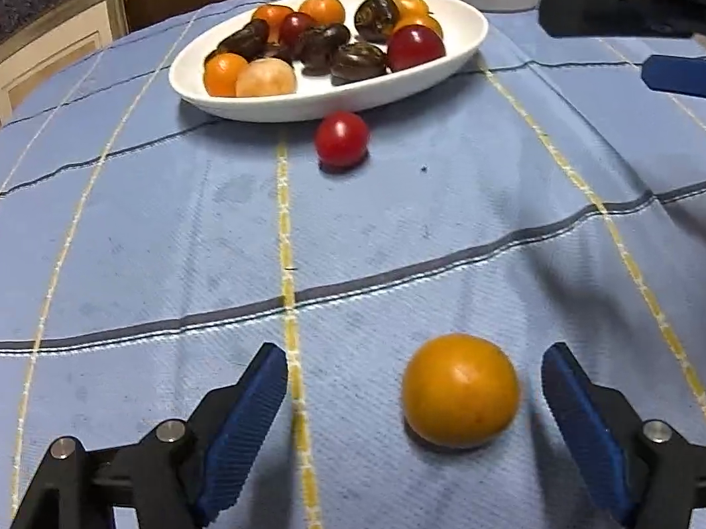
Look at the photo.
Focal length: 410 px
### How wide is the red cherry tomato, for grasping purposes?
Approximately 1.2 inches.

### Tell me how far into the scene the loose orange fruit sits, measured from the camera.
The loose orange fruit sits about 4.2 inches away.

### How much distance separates the camera from the red cherry tomato?
I'd estimate 8.0 inches.

